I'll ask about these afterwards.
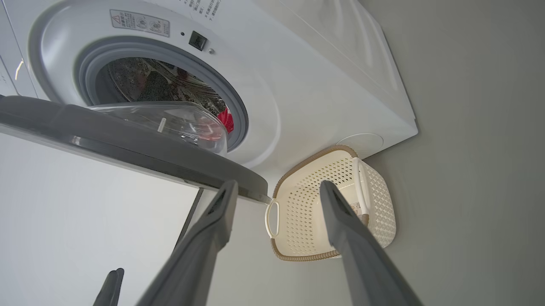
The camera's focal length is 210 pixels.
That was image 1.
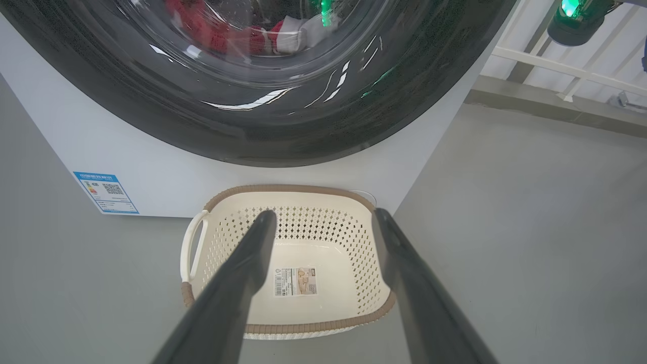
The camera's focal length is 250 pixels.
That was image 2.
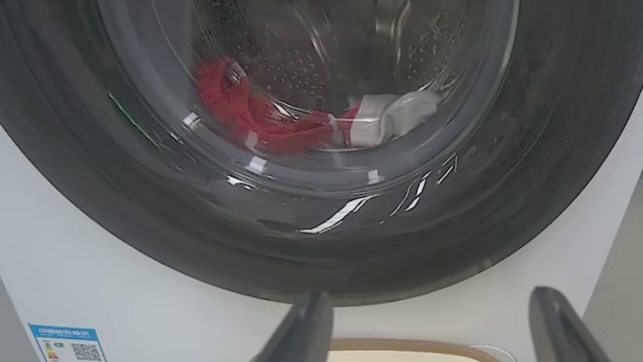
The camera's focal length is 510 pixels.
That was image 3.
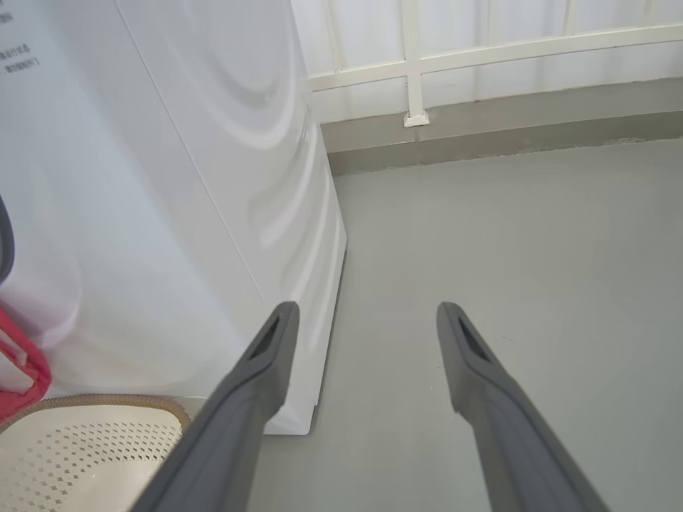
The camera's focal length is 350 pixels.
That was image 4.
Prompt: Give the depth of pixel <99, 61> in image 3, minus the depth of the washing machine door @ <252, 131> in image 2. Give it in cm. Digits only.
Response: 12.8

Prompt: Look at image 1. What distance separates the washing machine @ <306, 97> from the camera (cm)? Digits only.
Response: 36.9

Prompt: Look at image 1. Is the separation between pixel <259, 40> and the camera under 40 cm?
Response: yes

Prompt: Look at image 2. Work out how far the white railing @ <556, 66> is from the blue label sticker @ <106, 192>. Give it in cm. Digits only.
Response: 198.1

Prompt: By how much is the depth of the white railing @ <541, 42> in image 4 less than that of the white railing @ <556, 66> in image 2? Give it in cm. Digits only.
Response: 31.2

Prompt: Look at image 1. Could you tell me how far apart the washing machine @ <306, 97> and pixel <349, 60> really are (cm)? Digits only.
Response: 9.6

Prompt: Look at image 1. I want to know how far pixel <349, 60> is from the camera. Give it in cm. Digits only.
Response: 35.6

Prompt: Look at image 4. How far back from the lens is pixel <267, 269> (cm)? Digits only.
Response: 37.1

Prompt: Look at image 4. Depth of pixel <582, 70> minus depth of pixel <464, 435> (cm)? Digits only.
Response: 66.3

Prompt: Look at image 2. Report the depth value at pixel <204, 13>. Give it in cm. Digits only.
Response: 30.7

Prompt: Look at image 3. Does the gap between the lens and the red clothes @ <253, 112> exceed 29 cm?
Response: yes

